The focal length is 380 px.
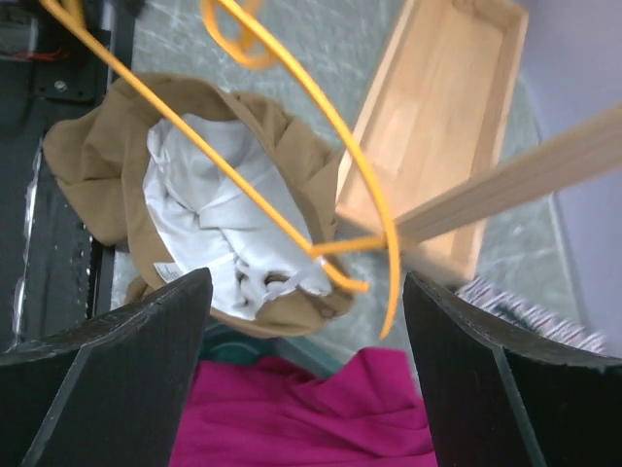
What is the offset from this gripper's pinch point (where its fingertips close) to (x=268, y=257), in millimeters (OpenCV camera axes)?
(-45, 8, 241)

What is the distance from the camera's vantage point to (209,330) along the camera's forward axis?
43.7 centimetres

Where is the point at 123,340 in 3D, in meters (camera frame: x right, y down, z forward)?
(-0.043, 0.024, 0.084)

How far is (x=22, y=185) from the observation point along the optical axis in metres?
0.432

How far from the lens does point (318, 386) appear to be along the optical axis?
0.411 metres

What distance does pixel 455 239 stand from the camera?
592 mm

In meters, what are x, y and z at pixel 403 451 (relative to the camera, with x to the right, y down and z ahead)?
(0.087, 0.224, 0.385)

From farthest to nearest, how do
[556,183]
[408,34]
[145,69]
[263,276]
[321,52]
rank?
[408,34]
[321,52]
[145,69]
[263,276]
[556,183]

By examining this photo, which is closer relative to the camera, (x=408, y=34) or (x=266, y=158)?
(x=266, y=158)

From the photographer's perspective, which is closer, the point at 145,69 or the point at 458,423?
the point at 458,423

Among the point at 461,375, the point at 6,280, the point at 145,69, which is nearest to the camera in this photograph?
the point at 461,375

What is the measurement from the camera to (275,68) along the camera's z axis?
58.4cm

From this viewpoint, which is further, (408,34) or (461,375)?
(408,34)

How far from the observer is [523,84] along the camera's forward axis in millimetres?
760

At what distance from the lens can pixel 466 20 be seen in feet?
2.441

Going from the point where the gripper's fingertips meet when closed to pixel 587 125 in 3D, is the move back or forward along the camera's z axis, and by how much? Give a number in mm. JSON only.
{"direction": "forward", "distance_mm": 124}

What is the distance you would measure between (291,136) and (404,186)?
196mm

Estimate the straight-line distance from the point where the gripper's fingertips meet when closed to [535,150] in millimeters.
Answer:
259

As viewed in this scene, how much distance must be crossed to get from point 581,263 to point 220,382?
640 millimetres

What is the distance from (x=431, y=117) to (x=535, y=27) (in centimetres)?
33.6

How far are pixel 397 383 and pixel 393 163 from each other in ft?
1.090

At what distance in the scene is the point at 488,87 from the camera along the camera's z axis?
71.1 cm

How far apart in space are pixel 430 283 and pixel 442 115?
60.2 centimetres

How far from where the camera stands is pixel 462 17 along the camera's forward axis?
2.437 ft

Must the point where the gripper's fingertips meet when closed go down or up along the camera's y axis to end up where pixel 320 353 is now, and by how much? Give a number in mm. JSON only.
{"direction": "down", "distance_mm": 111}

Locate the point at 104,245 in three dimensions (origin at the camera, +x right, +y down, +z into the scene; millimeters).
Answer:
(-253, 17, 448)

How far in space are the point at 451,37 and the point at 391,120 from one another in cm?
25.0
